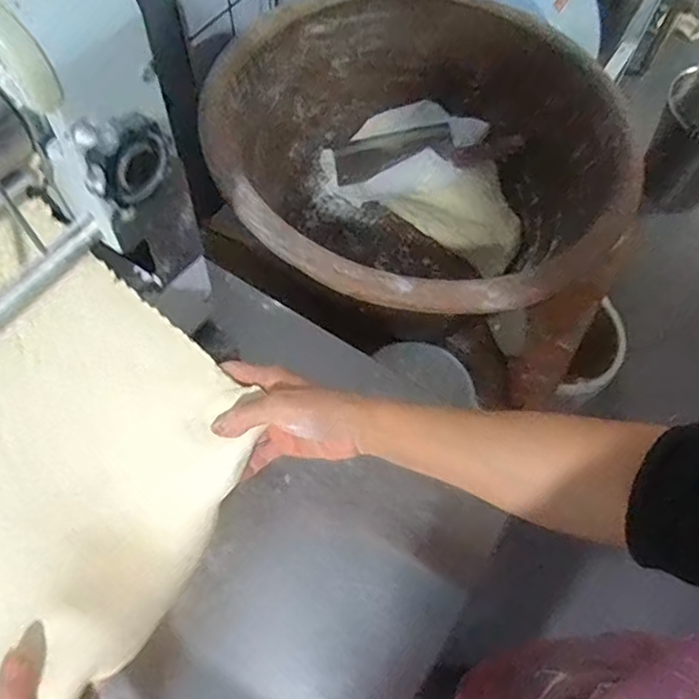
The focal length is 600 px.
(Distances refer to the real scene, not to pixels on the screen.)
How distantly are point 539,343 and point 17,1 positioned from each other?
880 mm

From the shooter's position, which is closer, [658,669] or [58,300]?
[658,669]

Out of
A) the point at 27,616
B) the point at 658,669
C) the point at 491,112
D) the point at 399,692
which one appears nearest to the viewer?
the point at 658,669

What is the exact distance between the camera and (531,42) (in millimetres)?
1001

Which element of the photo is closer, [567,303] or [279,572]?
[279,572]

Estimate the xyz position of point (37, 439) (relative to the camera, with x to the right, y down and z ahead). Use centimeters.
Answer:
(-24.6, 7.2, 48.4)

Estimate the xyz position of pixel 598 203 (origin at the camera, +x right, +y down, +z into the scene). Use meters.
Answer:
(0.384, -0.225, 0.918)

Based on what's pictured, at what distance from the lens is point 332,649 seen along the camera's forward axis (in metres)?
0.570

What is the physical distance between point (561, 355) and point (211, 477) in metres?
0.726

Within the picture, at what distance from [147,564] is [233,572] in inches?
5.37

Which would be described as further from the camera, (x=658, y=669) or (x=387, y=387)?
(x=387, y=387)

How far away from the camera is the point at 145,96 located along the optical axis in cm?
43.8

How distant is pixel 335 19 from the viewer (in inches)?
39.33

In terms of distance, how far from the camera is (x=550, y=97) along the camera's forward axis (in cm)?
104.6

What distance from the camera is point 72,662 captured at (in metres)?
0.420

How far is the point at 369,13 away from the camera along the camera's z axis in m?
1.018

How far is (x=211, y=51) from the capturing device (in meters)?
1.022

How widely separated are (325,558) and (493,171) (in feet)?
2.508

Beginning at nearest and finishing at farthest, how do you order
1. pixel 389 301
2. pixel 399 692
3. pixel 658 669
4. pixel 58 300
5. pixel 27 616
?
pixel 658 669 → pixel 27 616 → pixel 58 300 → pixel 399 692 → pixel 389 301

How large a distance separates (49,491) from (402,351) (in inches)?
21.94

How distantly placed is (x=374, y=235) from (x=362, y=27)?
346 millimetres

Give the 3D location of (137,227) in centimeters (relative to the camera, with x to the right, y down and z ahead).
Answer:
(-17.7, -10.2, 51.4)

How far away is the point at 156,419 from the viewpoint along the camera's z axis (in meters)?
0.511
